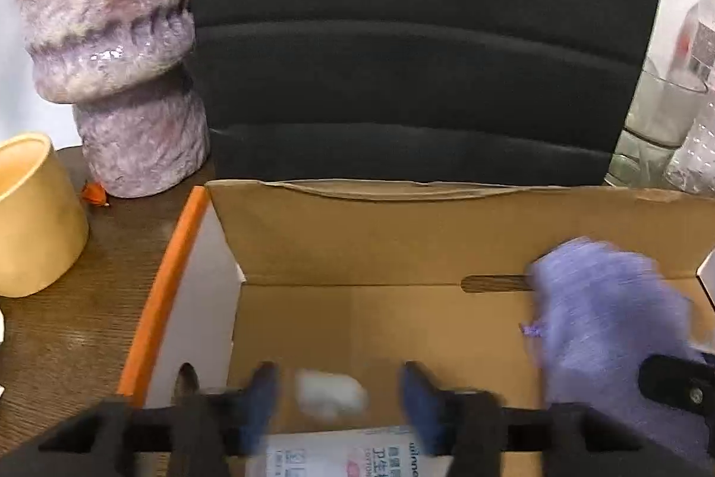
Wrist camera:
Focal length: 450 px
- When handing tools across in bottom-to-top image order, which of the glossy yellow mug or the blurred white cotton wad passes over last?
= the glossy yellow mug
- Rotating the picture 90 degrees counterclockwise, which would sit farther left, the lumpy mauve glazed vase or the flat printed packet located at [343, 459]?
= the lumpy mauve glazed vase
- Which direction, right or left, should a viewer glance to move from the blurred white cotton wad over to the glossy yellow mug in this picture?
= left
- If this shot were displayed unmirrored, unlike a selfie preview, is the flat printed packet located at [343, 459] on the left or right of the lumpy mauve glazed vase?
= right
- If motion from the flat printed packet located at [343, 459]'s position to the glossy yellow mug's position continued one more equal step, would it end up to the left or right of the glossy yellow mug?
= left
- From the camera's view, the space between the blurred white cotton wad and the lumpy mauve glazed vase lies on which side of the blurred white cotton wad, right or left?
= left
